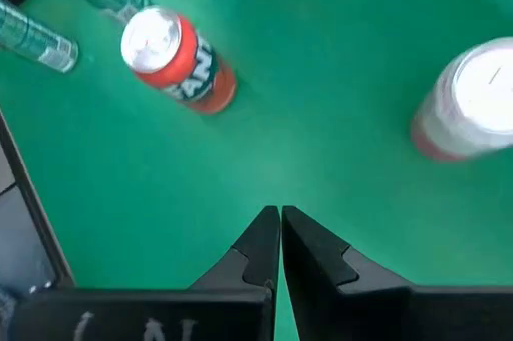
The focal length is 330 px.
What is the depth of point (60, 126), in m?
0.43
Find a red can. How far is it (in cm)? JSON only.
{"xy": [179, 60], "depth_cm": 25.8}
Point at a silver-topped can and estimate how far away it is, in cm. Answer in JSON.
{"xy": [492, 92], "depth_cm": 19.3}
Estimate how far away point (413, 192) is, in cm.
30.8
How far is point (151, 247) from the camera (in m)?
0.38
